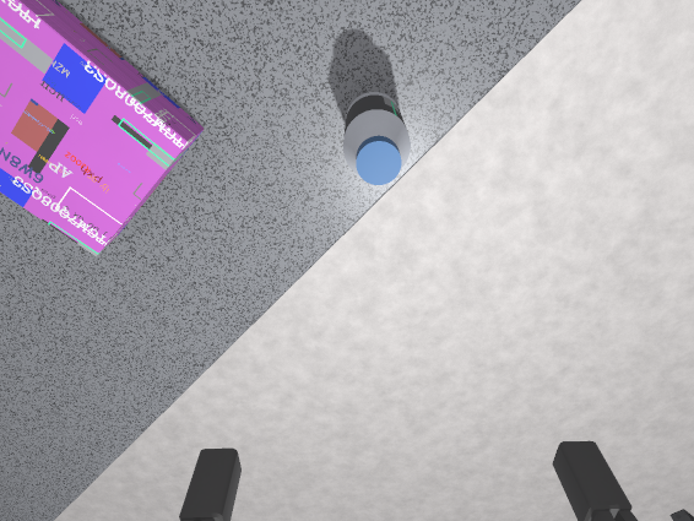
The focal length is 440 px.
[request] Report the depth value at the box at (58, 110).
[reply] 35 centimeters
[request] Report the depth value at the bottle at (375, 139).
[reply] 29 centimeters
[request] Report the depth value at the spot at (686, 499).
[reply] 193 centimeters
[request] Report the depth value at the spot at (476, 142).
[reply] 116 centimeters
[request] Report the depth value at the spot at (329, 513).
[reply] 204 centimeters
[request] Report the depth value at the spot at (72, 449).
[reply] 64 centimeters
